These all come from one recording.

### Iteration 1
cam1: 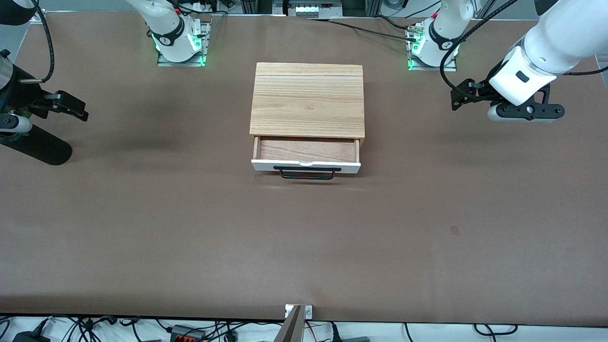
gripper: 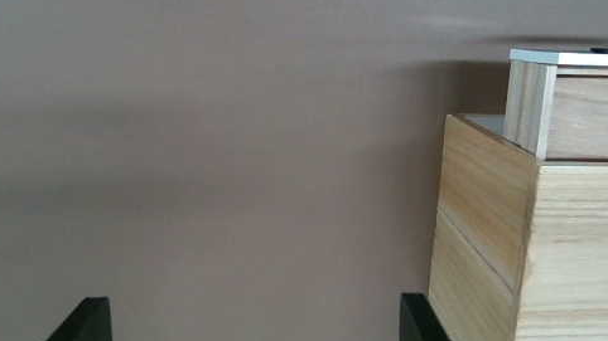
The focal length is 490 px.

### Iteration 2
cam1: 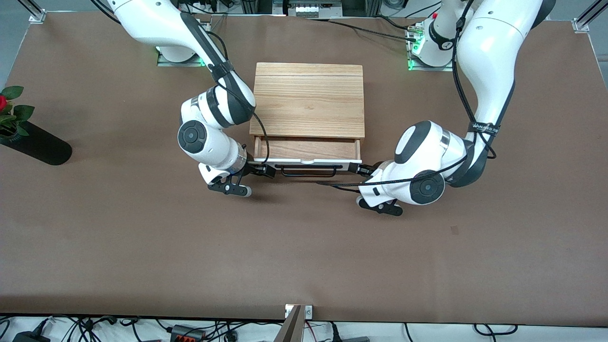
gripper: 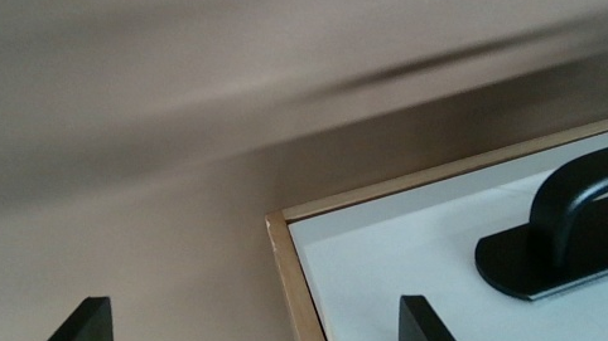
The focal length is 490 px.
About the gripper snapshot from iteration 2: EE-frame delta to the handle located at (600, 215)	Right 18.2 centimeters, up 0.0 centimeters, forward 10.4 centimeters.
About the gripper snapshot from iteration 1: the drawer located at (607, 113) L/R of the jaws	Right.
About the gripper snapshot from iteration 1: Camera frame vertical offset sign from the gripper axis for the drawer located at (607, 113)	Up.
